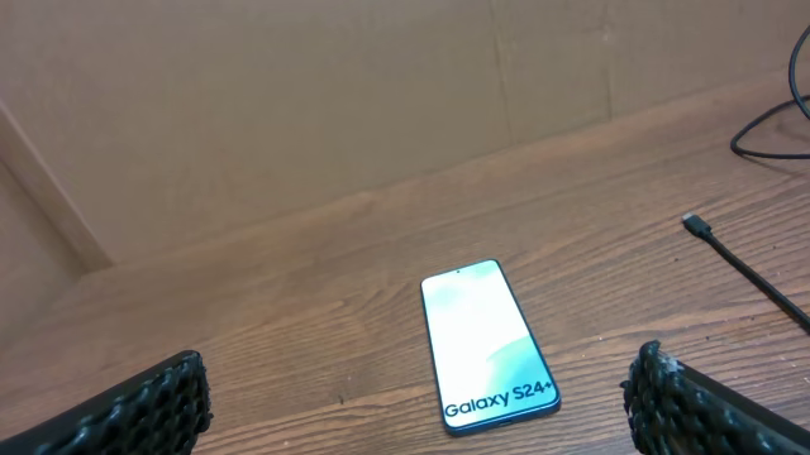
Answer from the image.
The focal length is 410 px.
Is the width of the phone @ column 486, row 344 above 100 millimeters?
nope
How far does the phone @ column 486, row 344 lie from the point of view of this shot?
Roughly 30.0 centimeters from the viewpoint.
